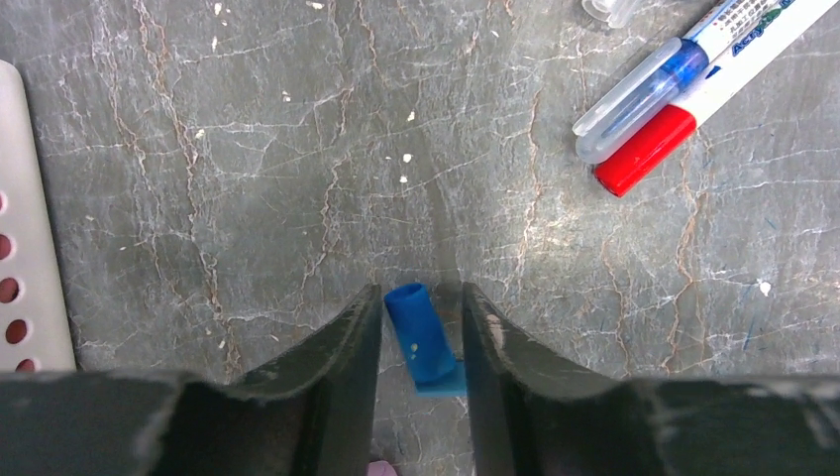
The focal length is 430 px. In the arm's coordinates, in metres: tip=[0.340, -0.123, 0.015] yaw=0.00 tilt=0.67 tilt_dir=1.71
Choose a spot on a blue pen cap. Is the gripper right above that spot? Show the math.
Blue pen cap: pixel (427, 351)
Spot straight below the gripper: (421, 292)
Error right in the picture ≈ 0.003 m
Error up in the picture ≈ -0.015 m
Picture right, in the arm's axes = (cos(yaw), sin(yaw)) = (cos(0.00), sin(0.00)) = (1.000, 0.000)
Picture up, in the arm's axes = (-sin(yaw), cos(yaw)) = (0.000, 1.000)
Move = error right × picture right + error up × picture up = 0.003 × (1.000, 0.000) + (-0.015) × (0.000, 1.000) = (0.003, -0.015) m
New position = tip + move = (0.340, -0.123) + (0.003, -0.015) = (0.343, -0.138) m
Length of the move = √(0.003² + (-0.015)²) = 0.015 m
Lined up (within 0.02 m)? 0.015 < 0.02, so yes
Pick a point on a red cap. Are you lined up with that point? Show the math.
Red cap: pixel (619, 173)
Spot straight below the gripper: (421, 292)
Error right in the picture ≈ 0.062 m
Error up in the picture ≈ 0.042 m
Picture right, in the arm's axes = (cos(yaw), sin(yaw)) = (cos(0.00), sin(0.00)) = (1.000, 0.000)
Picture up, in the arm's axes = (-sin(yaw), cos(yaw)) = (0.000, 1.000)
Move = error right × picture right + error up × picture up = 0.062 × (1.000, 0.000) + 0.042 × (0.000, 1.000) = (0.062, 0.042) m
New position = tip + move = (0.340, -0.123) + (0.062, 0.042) = (0.402, -0.081) m
Length of the move = √(0.062² + 0.042²) = 0.075 m
Lined up (within 0.02 m)? 0.075 ≥ 0.02, so no
